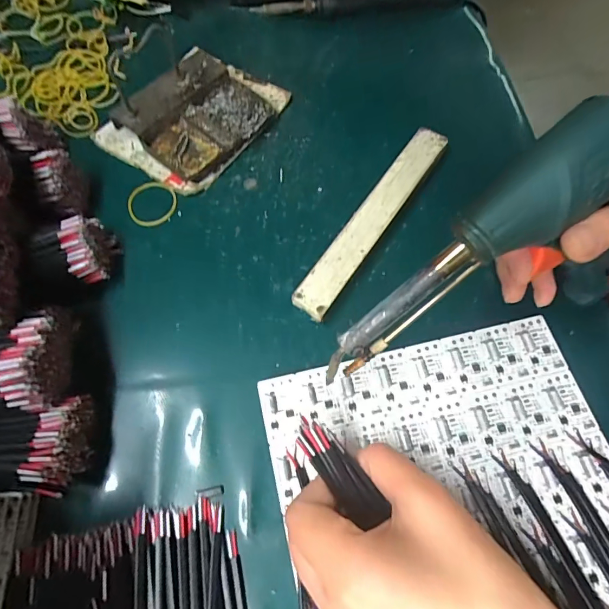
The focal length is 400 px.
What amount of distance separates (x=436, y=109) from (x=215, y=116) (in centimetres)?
25.6

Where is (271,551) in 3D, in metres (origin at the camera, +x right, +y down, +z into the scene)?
(-0.020, 0.148, 0.241)

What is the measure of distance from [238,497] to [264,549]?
3.4cm

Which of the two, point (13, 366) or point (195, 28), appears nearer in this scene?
point (13, 366)

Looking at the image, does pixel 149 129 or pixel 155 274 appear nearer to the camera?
pixel 155 274

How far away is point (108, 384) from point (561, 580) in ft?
0.983

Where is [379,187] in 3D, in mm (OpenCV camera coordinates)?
(61, -95, 327)

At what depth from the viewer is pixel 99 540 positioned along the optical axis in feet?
0.736

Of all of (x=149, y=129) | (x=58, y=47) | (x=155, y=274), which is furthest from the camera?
(x=58, y=47)

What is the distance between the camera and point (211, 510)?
24.8cm

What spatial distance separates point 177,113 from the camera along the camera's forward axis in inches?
14.19

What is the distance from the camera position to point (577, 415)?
25.8cm

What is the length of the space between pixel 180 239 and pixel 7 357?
0.149m

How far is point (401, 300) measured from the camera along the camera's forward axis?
21.2 cm

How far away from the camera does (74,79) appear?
39.0 centimetres

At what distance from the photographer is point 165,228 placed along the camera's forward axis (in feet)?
1.088

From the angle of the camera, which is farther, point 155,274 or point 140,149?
point 140,149

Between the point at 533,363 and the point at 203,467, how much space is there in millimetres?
229

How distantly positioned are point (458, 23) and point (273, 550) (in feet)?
1.739

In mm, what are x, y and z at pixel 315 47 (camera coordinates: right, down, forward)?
(11, -268, 420)

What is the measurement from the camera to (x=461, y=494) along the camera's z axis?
0.784ft

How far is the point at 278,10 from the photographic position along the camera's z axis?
1.421 ft

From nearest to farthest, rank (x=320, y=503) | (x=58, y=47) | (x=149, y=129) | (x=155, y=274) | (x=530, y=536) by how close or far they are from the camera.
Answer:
1. (x=320, y=503)
2. (x=530, y=536)
3. (x=155, y=274)
4. (x=149, y=129)
5. (x=58, y=47)
